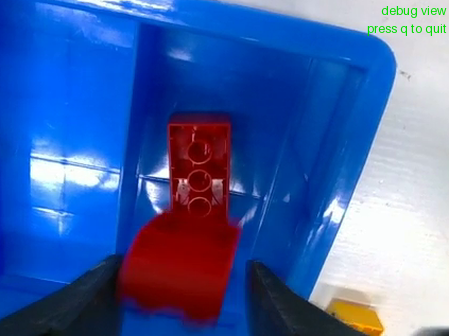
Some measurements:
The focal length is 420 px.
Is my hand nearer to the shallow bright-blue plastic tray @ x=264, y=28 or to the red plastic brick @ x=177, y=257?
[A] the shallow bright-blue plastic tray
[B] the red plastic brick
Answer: [B]
